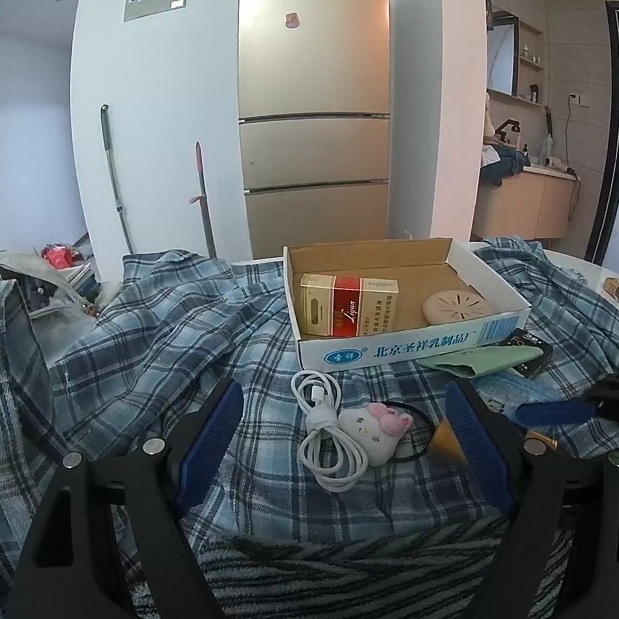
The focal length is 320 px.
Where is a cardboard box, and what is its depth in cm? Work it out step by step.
Location: (340, 305)
Endpoints: (300, 303), (395, 311)
Span in the image = sqrt((395 - 300)^2 + (311 - 303)^2) = 95 px
Actual span ≈ 8.8 cm
Distance from the camera = focal length * actual span / span in the image = 320 * 8.8 / 95 = 29.6 cm
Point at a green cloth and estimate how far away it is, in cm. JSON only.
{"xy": [477, 361], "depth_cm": 22.9}
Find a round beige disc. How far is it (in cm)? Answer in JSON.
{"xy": [449, 305], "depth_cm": 33.5}
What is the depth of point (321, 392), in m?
0.24
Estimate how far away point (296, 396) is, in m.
0.23
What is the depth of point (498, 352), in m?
0.23
